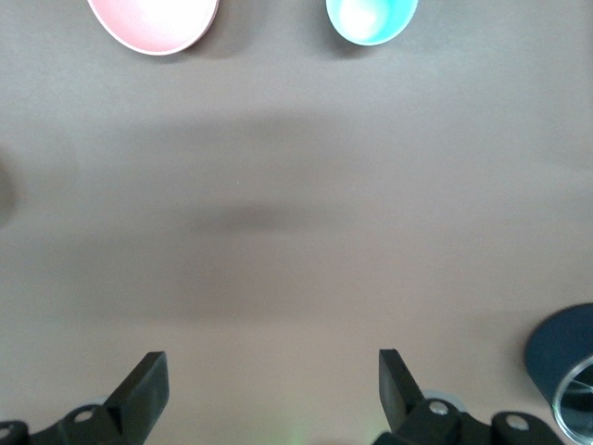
Now find how far the pot at <565, 370> is from point <175, 149>. [millimeters]
=> 553
From the camera, how far is the pot at <565, 370>, in millimeters?
=> 431
Range to point <337, 149>, in millimeters?
=> 436
